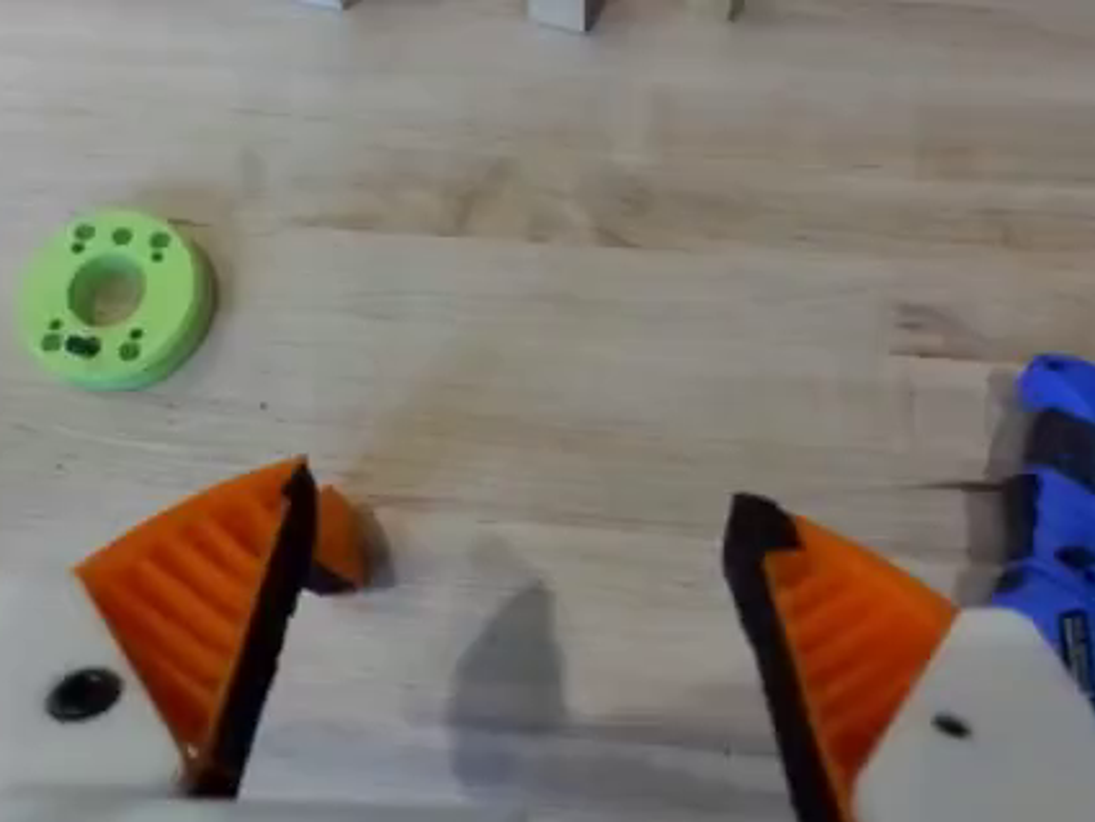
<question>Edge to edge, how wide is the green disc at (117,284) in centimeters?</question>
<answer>9.0 cm</answer>
